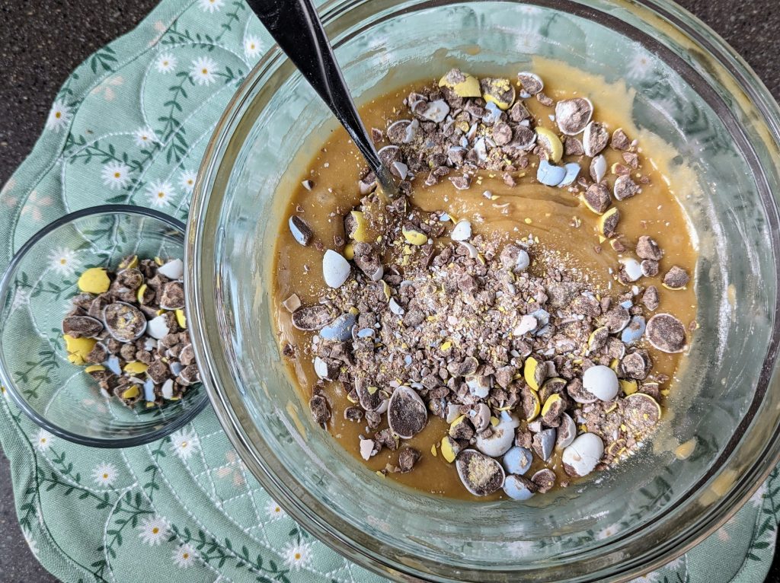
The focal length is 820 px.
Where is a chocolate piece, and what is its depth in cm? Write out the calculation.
Pixel: (479, 473)
Edge pixels: (458, 455), (498, 489)
Apparent size = sqrt((498 - 458)**2 + (489 - 455)**2) = 52 px
True size ~ 2.2 cm
Distance = focal length * true size / apparent size = 820 * 2.2 / 52 = 34.7 cm
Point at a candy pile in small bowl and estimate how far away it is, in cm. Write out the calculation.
Pixel: (132, 331)
Edge pixels: (119, 264), (153, 406)
Apparent size = sqrt((153 - 119)**2 + (406 - 264)**2) = 146 px
True size ~ 7.0 cm
Distance = focal length * true size / apparent size = 820 * 7.0 / 146 = 39.3 cm
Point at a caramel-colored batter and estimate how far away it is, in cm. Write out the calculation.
Pixel: (486, 217)
Edge pixels: (273, 307), (673, 195)
Apparent size = sqrt((673 - 273)**2 + (307 - 195)**2) = 415 px
True size ~ 17.8 cm
Distance = focal length * true size / apparent size = 820 * 17.8 / 415 = 35.2 cm
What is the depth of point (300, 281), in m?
0.350
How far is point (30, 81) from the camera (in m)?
0.404
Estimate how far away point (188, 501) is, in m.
0.385
